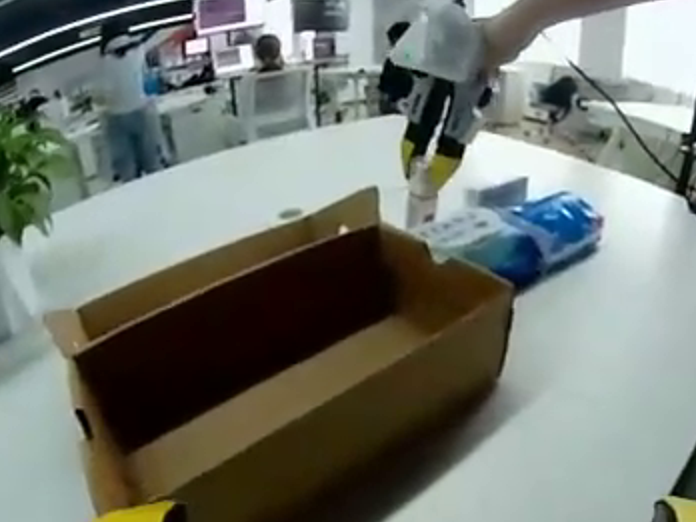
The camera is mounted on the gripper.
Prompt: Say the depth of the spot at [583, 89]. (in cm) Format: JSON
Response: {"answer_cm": 401.8}

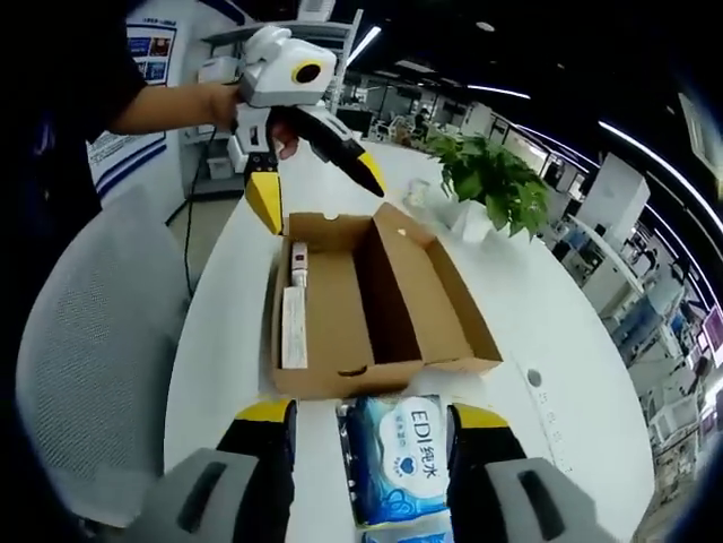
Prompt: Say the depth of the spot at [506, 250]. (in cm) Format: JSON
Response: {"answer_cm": 68.6}

